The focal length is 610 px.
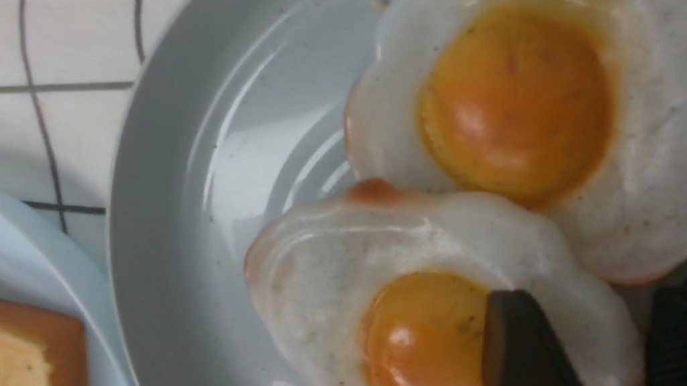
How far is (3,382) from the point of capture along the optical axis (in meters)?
0.213

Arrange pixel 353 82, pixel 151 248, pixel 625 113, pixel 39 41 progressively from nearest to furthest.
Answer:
pixel 625 113 → pixel 353 82 → pixel 151 248 → pixel 39 41

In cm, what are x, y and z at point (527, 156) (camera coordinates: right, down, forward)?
(3.6, -0.7, 11.9)

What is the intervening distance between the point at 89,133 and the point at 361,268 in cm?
11.1

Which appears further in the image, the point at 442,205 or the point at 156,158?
the point at 156,158

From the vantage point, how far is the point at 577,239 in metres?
0.120

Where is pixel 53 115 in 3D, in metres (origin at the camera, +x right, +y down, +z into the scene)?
(-0.095, -0.025, 0.201)

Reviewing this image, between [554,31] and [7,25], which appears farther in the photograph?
[7,25]

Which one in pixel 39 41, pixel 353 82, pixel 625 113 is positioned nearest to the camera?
pixel 625 113

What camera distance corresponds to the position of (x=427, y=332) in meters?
0.123

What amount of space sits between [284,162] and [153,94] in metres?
0.037

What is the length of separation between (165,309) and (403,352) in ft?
0.268

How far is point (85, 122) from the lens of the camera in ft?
0.638

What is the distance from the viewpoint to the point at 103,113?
0.189 meters

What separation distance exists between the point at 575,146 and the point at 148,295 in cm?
12.2

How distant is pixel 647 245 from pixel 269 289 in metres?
0.080

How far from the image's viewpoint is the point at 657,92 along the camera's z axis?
109mm

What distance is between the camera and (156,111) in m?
0.156

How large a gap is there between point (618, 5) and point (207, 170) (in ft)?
0.355

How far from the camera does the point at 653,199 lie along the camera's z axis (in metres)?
0.114

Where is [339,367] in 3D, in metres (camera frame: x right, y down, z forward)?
(-0.001, 0.040, 0.140)

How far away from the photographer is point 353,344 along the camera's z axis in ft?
0.450

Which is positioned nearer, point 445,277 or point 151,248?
point 445,277
